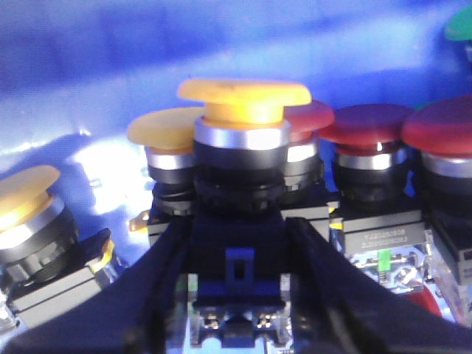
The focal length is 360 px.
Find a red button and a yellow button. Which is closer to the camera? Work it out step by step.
Red button: at (438, 129), depth ≈ 11.9 cm
Yellow button: at (249, 102), depth ≈ 9.8 cm
Depths: 9.8 < 11.9
Closer to the camera: yellow button
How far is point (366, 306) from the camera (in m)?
0.068
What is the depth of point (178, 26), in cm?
14.6
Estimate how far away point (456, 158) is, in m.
0.122
